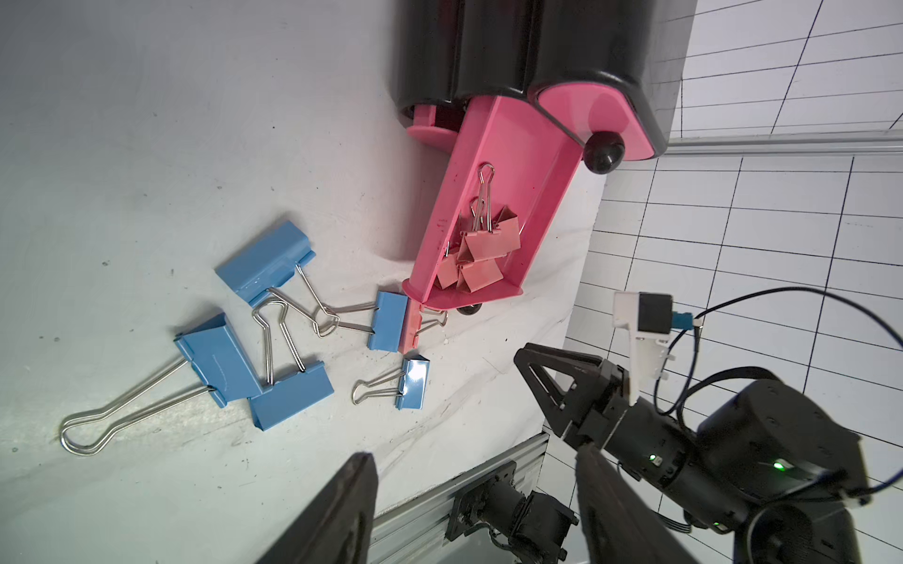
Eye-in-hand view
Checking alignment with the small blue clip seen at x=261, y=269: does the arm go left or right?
left
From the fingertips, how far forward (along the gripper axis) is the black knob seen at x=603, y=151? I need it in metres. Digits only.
0.194
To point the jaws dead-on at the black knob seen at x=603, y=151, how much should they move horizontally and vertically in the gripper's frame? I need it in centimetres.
10.5 to the right, then 6.3 up
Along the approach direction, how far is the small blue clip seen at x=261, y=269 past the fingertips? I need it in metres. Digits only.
0.117
